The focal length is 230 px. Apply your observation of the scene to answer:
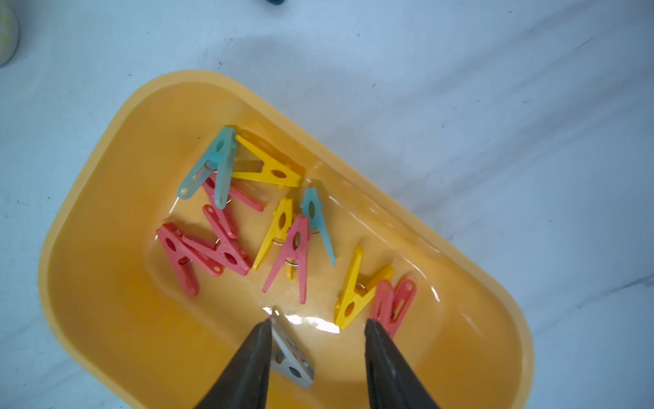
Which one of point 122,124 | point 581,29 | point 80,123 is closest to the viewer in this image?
point 122,124

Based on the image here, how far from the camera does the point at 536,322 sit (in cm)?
16.9

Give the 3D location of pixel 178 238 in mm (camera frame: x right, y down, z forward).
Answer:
(-104, 23, 167)

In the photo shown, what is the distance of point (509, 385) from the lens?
4.70 inches

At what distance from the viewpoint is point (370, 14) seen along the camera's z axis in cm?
16.5

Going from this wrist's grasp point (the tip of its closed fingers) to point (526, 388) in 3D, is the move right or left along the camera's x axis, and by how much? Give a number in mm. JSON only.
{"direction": "right", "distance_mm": 103}

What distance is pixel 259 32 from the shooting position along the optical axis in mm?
170

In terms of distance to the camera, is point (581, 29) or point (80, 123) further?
point (80, 123)

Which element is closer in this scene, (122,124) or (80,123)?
(122,124)

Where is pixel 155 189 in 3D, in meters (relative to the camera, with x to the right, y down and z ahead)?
(-0.118, -0.010, 0.163)

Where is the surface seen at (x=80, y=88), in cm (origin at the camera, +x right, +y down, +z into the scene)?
(-18.9, -8.5, 18.0)

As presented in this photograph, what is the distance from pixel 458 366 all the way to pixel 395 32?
0.218 m

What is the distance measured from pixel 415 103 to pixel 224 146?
137mm

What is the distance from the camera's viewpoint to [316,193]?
161 mm

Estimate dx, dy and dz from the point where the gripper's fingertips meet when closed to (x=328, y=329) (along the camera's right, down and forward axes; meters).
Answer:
(0.006, 0.040, 0.083)

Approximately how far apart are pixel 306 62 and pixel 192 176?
0.112 metres

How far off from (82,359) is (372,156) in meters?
0.208

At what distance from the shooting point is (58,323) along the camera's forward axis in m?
0.125

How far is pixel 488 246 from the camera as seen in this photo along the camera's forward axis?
16.9 centimetres

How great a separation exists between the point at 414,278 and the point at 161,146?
7.61 inches

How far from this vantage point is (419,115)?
166mm

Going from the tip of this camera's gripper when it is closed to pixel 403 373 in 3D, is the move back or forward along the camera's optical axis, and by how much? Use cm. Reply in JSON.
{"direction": "back", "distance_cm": 2.8}

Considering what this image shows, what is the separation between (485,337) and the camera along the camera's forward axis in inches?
5.47

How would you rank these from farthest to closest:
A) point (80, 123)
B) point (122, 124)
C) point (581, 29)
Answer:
point (80, 123) > point (581, 29) > point (122, 124)

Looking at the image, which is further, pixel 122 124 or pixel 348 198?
pixel 348 198

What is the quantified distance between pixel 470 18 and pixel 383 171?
117 millimetres

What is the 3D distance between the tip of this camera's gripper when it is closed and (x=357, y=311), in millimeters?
78
